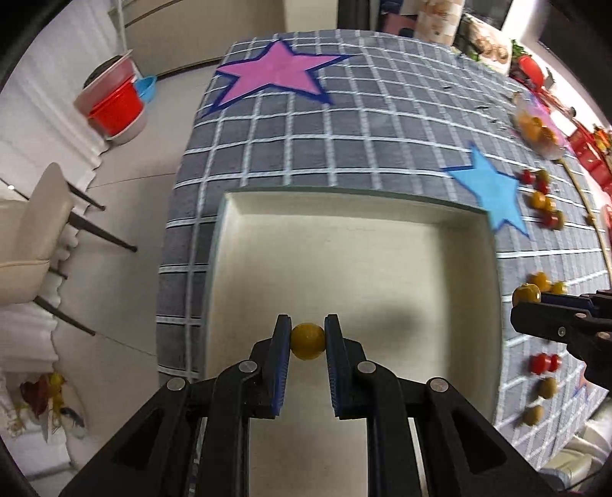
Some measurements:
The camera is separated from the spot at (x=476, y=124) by 22 centimeters.
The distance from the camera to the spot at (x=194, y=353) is 16 centimeters.
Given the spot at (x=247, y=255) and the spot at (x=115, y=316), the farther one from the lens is the spot at (x=115, y=316).
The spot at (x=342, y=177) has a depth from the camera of 20 centimeters.
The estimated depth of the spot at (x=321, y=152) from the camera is 21 centimeters.
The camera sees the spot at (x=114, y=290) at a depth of 73 centimeters.
